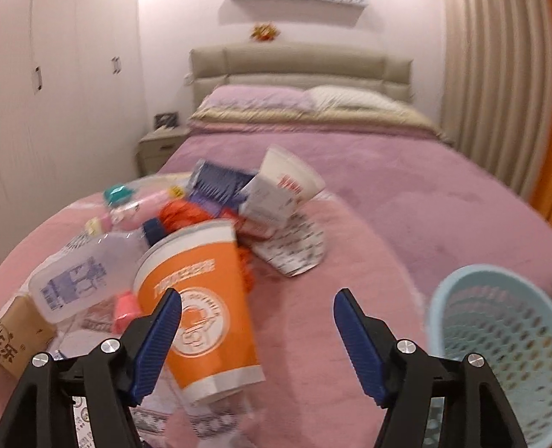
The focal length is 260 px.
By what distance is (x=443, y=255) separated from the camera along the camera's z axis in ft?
1.815

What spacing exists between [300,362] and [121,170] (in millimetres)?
1994

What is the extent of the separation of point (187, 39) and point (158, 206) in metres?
2.202

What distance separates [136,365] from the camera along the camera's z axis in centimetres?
6.1

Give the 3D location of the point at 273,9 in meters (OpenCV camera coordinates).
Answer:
(0.009, -1.789, 1.651)

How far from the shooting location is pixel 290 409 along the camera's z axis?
5.75 inches

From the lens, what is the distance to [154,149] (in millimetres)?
1912

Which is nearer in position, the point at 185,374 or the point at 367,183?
the point at 185,374

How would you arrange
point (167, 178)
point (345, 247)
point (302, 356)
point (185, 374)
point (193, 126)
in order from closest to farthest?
point (185, 374), point (302, 356), point (345, 247), point (167, 178), point (193, 126)

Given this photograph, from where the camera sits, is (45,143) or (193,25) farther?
(193,25)

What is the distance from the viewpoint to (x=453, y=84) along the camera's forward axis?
1764 mm

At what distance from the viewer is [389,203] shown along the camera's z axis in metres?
0.761

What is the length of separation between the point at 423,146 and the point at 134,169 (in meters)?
2.133

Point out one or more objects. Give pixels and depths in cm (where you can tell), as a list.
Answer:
- clear bottle (76, 276)
- pale blue basket (508, 348)
- dark blue packet (217, 182): 26.8 cm
- bed (410, 190): 84.5 cm
- white cup (290, 177): 28.1 cm
- pink block (123, 312): 18.6 cm

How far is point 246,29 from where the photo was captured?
1746 millimetres

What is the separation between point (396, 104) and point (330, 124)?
0.604 metres

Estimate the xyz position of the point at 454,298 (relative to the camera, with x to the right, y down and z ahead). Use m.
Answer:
(0.233, 0.093, 0.273)

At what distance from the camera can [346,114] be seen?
1499mm
